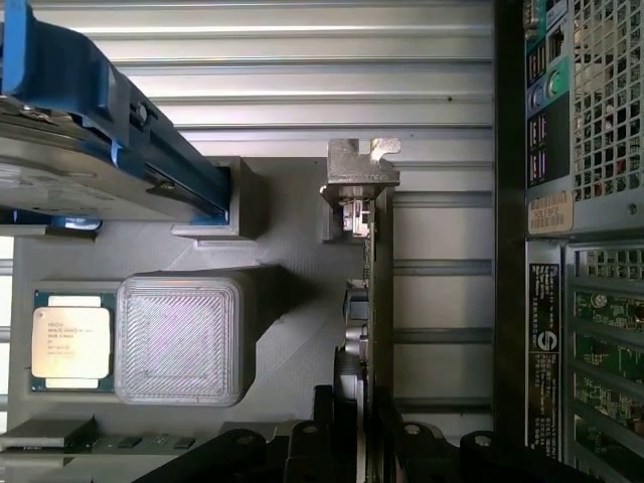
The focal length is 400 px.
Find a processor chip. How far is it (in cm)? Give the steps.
Location: (70, 337)
Opposite edges: (71, 307), (71, 378)
Size in the image = 378 - 307 = 71 px
True size ≈ 3.8 cm
Distance from the camera = focal length * true size / size in the image = 400 * 3.8 / 71 = 21.4 cm
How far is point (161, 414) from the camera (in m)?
0.221
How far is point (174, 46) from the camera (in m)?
0.239
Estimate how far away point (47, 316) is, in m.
0.211
